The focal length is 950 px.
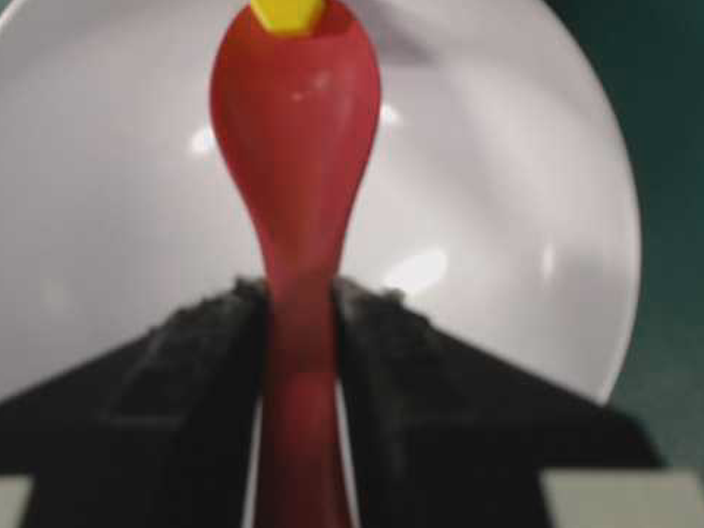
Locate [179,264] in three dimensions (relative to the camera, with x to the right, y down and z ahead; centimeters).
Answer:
(-4.8, 0.0, 26.5)

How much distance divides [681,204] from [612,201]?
0.073m

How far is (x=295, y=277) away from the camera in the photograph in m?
0.161

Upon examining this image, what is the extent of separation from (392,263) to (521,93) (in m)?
0.067

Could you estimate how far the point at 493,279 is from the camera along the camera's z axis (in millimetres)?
251

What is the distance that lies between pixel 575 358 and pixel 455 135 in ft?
0.214

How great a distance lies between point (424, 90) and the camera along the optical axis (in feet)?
0.795

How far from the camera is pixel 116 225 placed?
25.1 cm

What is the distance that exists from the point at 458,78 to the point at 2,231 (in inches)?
4.54

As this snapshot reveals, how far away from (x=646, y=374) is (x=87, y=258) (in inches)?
6.24

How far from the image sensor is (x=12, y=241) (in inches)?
8.85

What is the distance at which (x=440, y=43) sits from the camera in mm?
228

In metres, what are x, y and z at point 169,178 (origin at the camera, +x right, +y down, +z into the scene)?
(-0.050, -0.023, 0.257)

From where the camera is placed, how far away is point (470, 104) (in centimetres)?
23.7

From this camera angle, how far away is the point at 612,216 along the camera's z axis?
203 millimetres

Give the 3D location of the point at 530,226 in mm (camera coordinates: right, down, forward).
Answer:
(44, -9, 238)

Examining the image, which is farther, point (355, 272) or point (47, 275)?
point (355, 272)

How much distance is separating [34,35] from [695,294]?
186mm

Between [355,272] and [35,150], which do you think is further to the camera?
[355,272]

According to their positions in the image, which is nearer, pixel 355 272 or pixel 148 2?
pixel 148 2

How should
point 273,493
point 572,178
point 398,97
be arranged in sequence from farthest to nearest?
1. point 398,97
2. point 572,178
3. point 273,493

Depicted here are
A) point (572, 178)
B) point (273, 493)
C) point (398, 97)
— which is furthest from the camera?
point (398, 97)

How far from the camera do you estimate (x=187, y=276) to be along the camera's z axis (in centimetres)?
26.6
